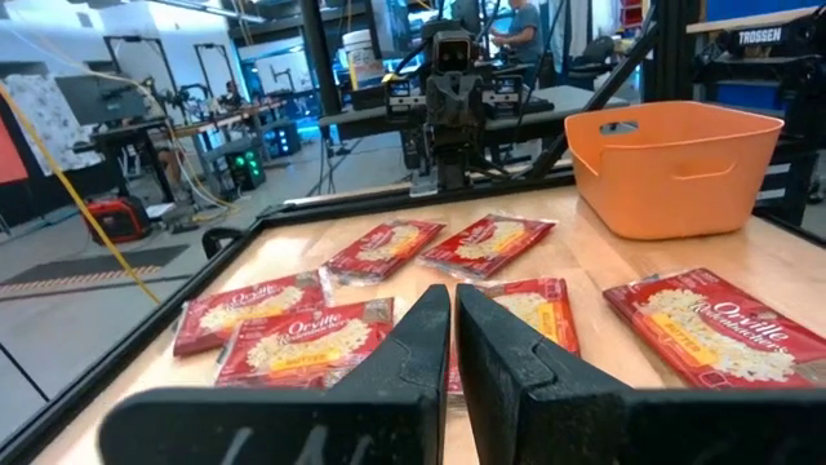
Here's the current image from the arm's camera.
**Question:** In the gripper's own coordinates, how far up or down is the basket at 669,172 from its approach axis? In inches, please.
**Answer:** down: 1.3 inches

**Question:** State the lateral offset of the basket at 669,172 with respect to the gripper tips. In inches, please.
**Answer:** right: 10.4 inches

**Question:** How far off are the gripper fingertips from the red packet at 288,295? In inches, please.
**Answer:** roughly 16.6 inches

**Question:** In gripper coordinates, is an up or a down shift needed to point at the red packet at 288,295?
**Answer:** down

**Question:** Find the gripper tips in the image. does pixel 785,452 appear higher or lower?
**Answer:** lower

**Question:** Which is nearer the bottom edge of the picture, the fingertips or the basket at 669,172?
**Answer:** the fingertips

